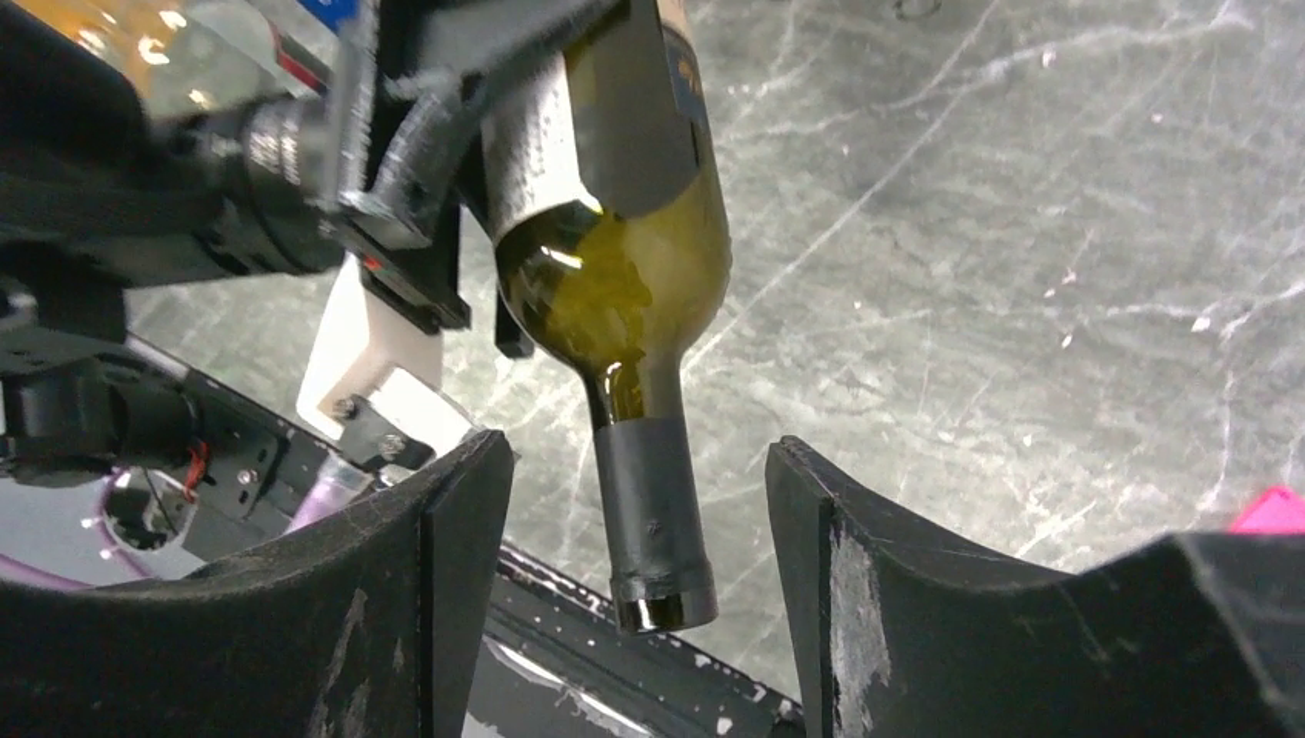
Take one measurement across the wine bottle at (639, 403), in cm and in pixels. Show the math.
Actual size: about 16.5 cm
Endpoints: (574, 45), (680, 627)
Apparent size = sqrt((680 - 574)^2 + (627 - 45)^2) = 592 px
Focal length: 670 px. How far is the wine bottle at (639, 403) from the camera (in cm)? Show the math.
Distance = focal length * actual size / apparent size = 670 * 16.5 / 592 = 18.7 cm
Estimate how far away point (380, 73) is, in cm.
16.6
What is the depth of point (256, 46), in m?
0.415
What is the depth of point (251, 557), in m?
0.081
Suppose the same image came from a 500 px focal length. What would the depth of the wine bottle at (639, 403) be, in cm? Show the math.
Distance = focal length * actual size / apparent size = 500 * 16.5 / 592 = 13.9 cm
